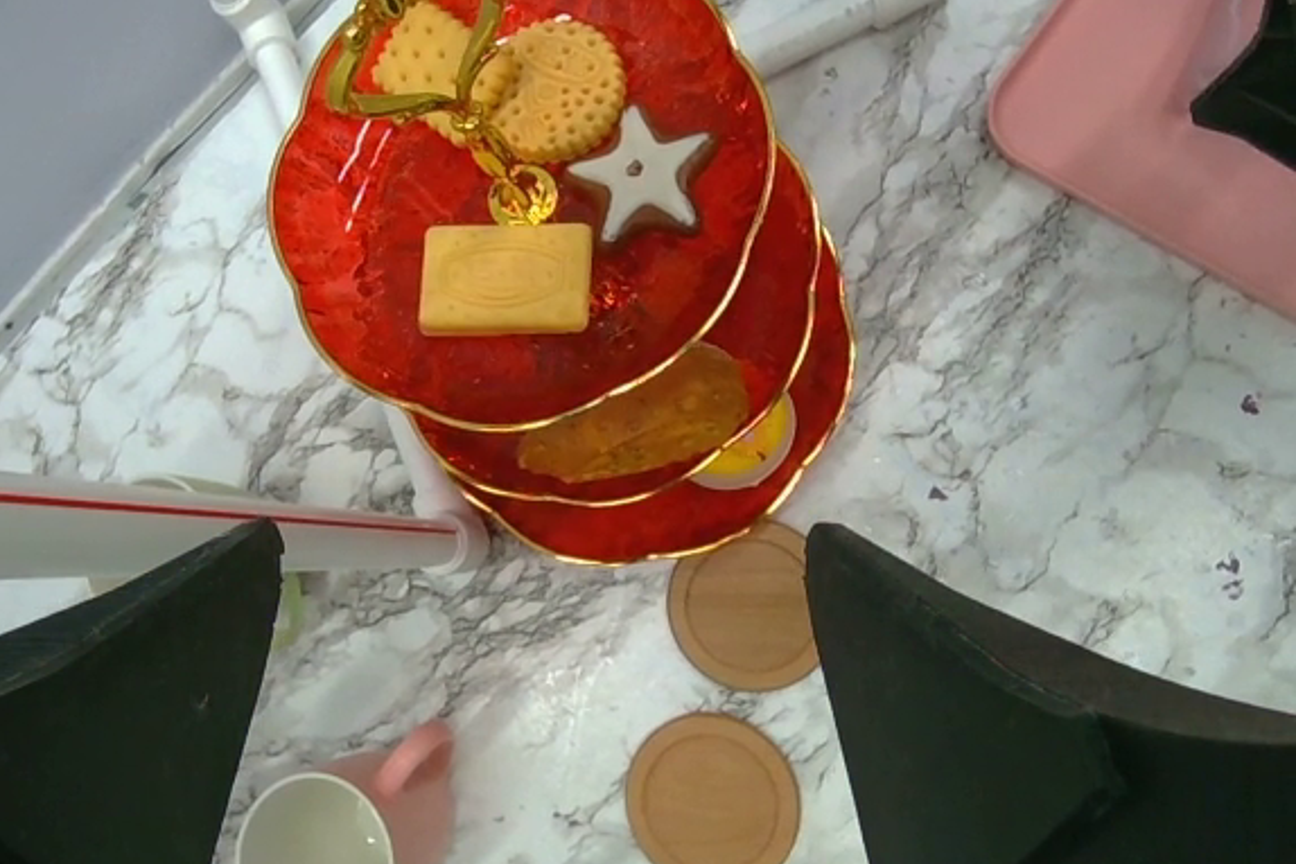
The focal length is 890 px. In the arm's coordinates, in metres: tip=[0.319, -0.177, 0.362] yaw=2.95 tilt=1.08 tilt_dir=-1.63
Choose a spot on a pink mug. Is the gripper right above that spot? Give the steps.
Pink mug: at (344, 838)
Going straight down, the gripper lands at: (716, 585)
Error right in the image ≈ -0.205 m
Error up in the image ≈ -0.136 m
Image right, in the arm's axes = (cos(yaw), sin(yaw)) = (cos(2.95), sin(2.95)) = (-0.982, 0.190)
Image up, in the arm's axes = (-sin(yaw), cos(yaw)) = (-0.190, -0.982)
Move = error right * image right + error up * image up = -0.205 * (-0.982, 0.190) + (-0.136) * (-0.190, -0.982) = (0.227, 0.095) m
Goal = tip + move = (0.319, -0.177) + (0.227, 0.095) = (0.546, -0.082) m
Length of the move = sqrt(0.227^2 + 0.095^2) = 0.246 m
Lined up (within 0.02 m)? 0.246 >= 0.02, so no
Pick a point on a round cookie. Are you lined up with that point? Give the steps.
Round cookie: at (561, 109)
Going straight down, the gripper lands at: (716, 585)
Error right in the image ≈ -0.025 m
Error up in the image ≈ 0.144 m
Image right, in the arm's axes = (cos(yaw), sin(yaw)) = (cos(2.95), sin(2.95)) = (-0.982, 0.190)
Image up, in the arm's axes = (-sin(yaw), cos(yaw)) = (-0.190, -0.982)
Move = error right * image right + error up * image up = -0.025 * (-0.982, 0.190) + 0.144 * (-0.190, -0.982) = (-0.003, -0.146) m
Goal = tip + move = (0.319, -0.177) + (-0.003, -0.146) = (0.316, -0.323) m
Length of the move = sqrt((-0.003)^2 + (-0.146)^2) = 0.146 m
Lined up (within 0.02 m)? 0.146 >= 0.02, so no
